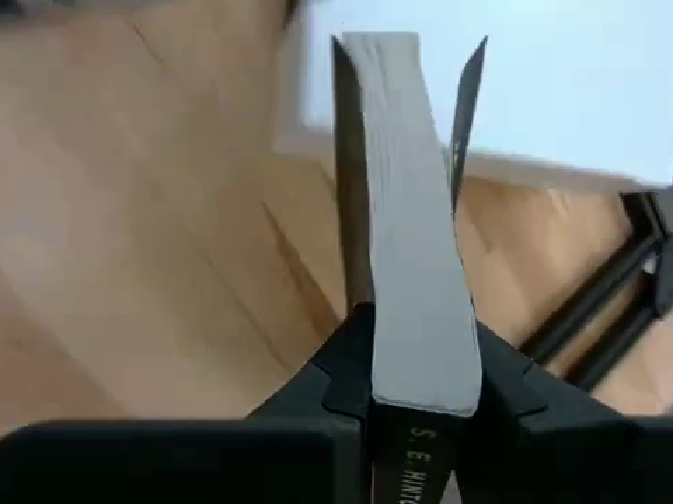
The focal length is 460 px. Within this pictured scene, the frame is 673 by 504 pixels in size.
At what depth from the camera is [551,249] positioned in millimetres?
379

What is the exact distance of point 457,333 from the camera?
73 millimetres

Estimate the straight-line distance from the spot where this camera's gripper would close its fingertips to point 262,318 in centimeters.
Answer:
19.8

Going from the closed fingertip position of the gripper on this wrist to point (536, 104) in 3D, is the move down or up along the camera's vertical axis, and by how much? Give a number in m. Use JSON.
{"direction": "up", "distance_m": 0.104}

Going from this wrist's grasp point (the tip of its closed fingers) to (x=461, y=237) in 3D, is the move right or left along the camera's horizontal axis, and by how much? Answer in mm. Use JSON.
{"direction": "right", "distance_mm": 78}

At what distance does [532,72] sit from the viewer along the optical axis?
0.825ft

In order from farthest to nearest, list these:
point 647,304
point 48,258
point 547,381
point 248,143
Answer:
point 647,304 > point 248,143 > point 48,258 > point 547,381

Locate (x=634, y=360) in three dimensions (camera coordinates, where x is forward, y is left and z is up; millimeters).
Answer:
(420, -292, -107)

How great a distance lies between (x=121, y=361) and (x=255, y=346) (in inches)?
2.96

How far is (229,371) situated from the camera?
11.30 inches

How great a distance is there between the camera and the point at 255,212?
290mm

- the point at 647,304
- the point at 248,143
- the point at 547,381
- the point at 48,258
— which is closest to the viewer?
the point at 547,381

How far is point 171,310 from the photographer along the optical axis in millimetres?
275

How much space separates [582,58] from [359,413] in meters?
0.283

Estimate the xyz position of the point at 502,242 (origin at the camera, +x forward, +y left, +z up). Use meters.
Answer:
(0.360, -0.135, 0.007)

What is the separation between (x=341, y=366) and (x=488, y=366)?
0.94 inches

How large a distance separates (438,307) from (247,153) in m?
0.234

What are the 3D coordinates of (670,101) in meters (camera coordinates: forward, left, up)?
(0.283, -0.222, 0.100)

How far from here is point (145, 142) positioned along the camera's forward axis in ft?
0.875

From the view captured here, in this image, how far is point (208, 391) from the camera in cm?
28.3

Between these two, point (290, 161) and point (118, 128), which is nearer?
point (118, 128)

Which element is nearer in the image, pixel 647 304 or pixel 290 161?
pixel 290 161

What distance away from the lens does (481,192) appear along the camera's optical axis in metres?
0.351

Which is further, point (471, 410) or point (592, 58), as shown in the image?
point (592, 58)

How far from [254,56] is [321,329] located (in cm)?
17.9

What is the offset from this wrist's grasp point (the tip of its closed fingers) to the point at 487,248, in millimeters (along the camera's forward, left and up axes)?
(247, -101, 21)

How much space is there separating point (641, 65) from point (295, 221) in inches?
9.63
